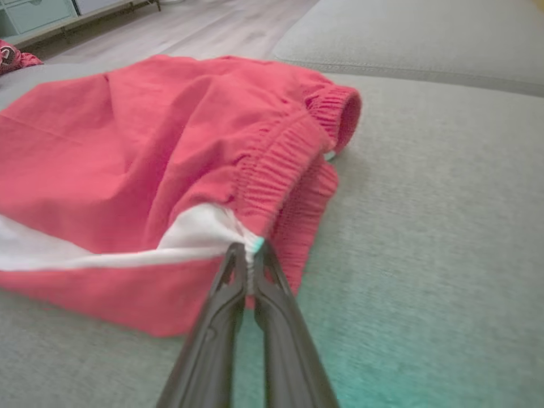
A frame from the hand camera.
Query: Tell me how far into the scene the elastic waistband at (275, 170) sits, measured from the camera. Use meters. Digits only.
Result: 0.105
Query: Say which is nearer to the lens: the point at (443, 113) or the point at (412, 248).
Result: point at (412, 248)
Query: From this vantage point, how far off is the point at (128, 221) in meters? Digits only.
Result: 0.131
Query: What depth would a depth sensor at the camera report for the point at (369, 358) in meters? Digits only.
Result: 0.106
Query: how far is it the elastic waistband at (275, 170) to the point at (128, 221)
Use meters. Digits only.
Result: 0.079
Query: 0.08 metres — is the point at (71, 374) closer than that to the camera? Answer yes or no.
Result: no
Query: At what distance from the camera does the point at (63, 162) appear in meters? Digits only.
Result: 0.166
